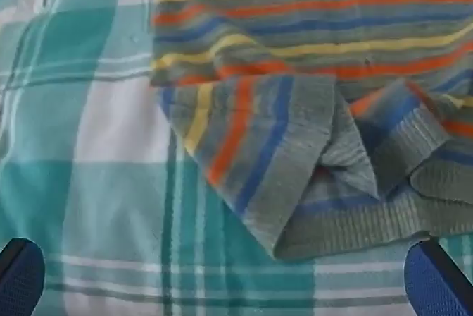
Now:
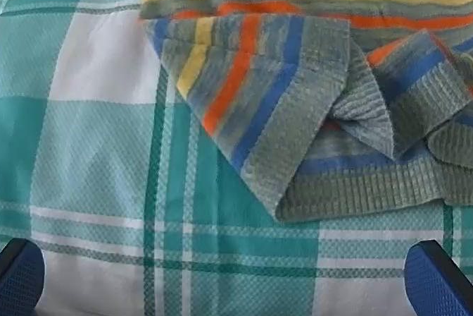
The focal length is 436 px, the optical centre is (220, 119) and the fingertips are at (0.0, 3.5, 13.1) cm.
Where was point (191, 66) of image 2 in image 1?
[196, 128]
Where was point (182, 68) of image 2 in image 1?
[188, 129]
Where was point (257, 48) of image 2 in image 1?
[252, 108]
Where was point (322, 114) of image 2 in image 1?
[311, 164]
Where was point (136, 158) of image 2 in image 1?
[153, 210]
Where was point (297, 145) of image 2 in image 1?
[291, 192]
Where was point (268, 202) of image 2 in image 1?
[267, 244]
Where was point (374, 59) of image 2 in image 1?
[357, 110]
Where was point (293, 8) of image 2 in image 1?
[285, 67]
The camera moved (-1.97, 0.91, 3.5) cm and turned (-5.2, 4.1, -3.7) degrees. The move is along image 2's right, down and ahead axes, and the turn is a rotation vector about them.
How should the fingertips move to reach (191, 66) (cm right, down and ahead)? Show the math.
Match in image 1: (196, 128)
Lens distortion: small
Corrected for the turn = (196, 128) rotated by (5.2, -4.1, 3.7) degrees = (165, 86)
Disparity in x = 165 − 191 = -26 px
Pixels from centre = 165 − 220 = -55 px
Depth = (focal length × move right − pixels from centre × move ahead) ÷ disparity = (436 × (-1.97) − (-55) × 3.5) ÷ (-26) = (-858.92 − (-192.5)) ÷ (-26) = -666.42 ÷ (-26) = 25.6 cm
Right of the camera = (x − centre x) × depth ÷ focal length = (191 − 220) × 25.6 ÷ 436 = -1.7 cm
Down from the camera = (y − centre y) × depth ÷ focal length = (66 − 119) × 25.6 ÷ 436 = -3.1 cm
From the fingertips = (right, down, depth) − fingertips = (-1.7, -3.1, 25.6) − (0.0, 3.5, 13.1) = (-1.7, -6.6, 12.5) cm
If I closed now, would that point be between the fingertips? no
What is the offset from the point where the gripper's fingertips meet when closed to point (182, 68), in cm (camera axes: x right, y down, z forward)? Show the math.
Match in image 1: (188, 129)
Lens distortion: small
Corrected for the turn = (188, 129) rotated by (5.2, -4.1, 3.7) degrees = (157, 86)
Disparity in x = 157 − 182 = -25 px
Pixels from centre = 157 − 220 = -63 px
Depth = (focal length × move right − pixels from centre × move ahead) ÷ disparity = (436 × (-1.97) − (-63) × 3.5) ÷ (-25) = (-858.92 − (-220.5)) ÷ (-25) = -638.42 ÷ (-25) = 25.5 cm
Right of the camera = (x − centre x) × depth ÷ focal length = (182 − 220) × 25.5 ÷ 436 = -2.2 cm
Down from the camera = (y − centre y) × depth ÷ focal length = (68 − 119) × 25.5 ÷ 436 = -3.0 cm
From the fingertips = (right, down, depth) − fingertips = (-2.2, -3.0, 25.5) − (0.0, 3.5, 13.1) = (-2.2, -6.5, 12.4) cm
If I closed now, would that point be between the fingertips? no
